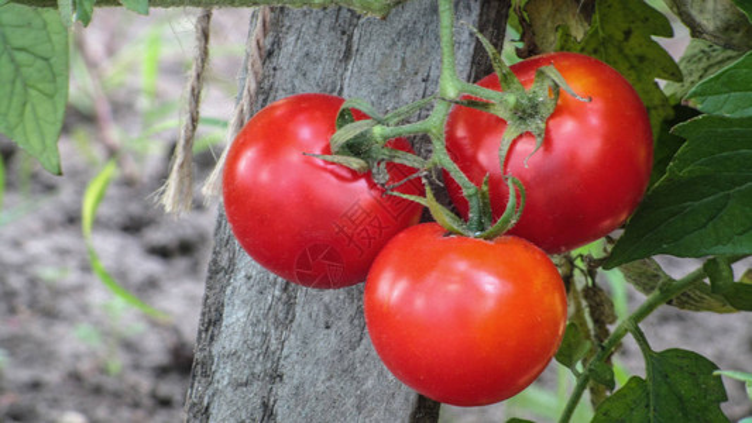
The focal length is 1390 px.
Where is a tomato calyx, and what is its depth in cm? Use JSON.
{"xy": [519, 99], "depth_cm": 42.8}
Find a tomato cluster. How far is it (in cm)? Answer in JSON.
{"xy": [426, 265], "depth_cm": 41.8}
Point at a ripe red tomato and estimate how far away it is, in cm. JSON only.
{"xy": [567, 157], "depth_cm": 43.4}
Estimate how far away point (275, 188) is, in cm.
44.3
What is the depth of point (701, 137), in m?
0.458
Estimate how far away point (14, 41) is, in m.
0.490
